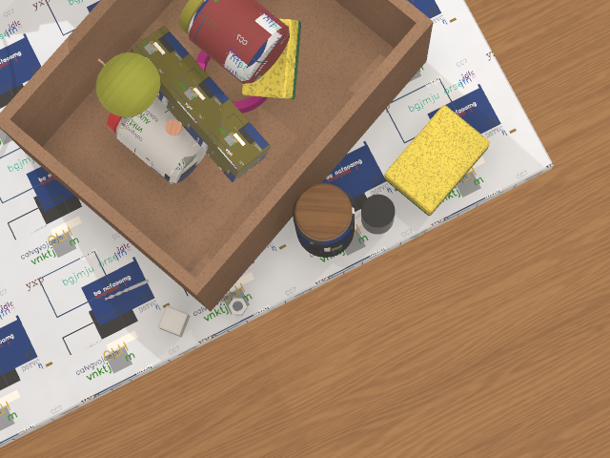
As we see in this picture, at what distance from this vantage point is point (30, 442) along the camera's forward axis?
262.5 cm

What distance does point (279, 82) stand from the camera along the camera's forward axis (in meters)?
1.850

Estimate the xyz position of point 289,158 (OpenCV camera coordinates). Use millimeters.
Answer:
(-19, -84, 1909)

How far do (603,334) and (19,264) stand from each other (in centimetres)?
111.3

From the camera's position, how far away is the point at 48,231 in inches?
75.07

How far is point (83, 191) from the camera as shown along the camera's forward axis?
1.740 meters

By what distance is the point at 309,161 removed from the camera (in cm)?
173.7

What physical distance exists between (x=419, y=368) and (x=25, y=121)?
1028 mm

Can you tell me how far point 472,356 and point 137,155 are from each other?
937 mm

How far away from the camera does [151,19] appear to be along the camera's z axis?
1.926 meters

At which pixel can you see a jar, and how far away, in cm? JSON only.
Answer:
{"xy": [157, 142], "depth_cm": 184.8}

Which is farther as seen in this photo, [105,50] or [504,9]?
[504,9]

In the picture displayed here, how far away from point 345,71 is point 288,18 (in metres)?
0.096

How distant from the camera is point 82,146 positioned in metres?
1.919

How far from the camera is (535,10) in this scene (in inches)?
106.82

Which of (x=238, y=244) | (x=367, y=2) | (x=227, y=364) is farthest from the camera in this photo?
(x=227, y=364)

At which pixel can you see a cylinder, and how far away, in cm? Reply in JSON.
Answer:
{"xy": [377, 214], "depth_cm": 184.4}

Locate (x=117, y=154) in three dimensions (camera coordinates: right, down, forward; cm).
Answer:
(-22.6, -9.0, 191.6)

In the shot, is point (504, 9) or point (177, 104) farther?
point (504, 9)
